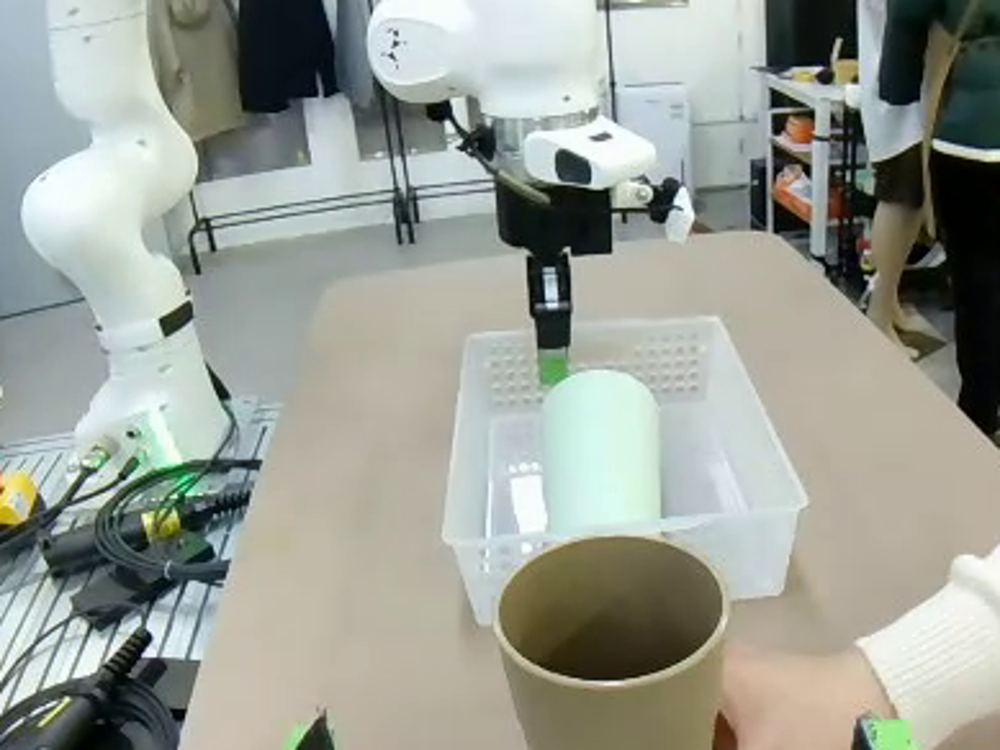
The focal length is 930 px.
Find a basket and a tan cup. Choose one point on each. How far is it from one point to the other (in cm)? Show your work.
Basket: at (713, 432), depth ≈ 73.8 cm
Tan cup: at (610, 622), depth ≈ 38.7 cm
Gap in the image plane ≈ 12.5 cm
Depth gap = 73.8 − 38.7 = 35.1 cm
Total distance = √(gap in the image plane² + depth gap²) = √(12.5² + 35.1²) = 37.3 cm
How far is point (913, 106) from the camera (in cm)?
209.6
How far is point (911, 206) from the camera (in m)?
2.332
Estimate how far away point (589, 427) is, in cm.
60.2
